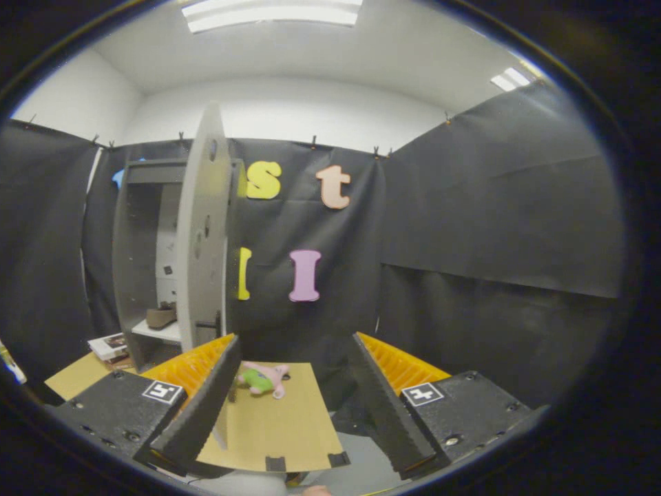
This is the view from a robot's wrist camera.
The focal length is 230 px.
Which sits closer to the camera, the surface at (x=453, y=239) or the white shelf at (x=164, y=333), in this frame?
white shelf at (x=164, y=333)

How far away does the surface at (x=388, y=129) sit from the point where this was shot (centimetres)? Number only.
131.1

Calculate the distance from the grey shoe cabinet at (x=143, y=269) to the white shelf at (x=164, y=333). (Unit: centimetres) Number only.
29.1

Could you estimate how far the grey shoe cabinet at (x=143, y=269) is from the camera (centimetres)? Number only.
61.3

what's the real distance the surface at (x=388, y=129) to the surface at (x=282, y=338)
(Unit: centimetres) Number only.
165.3

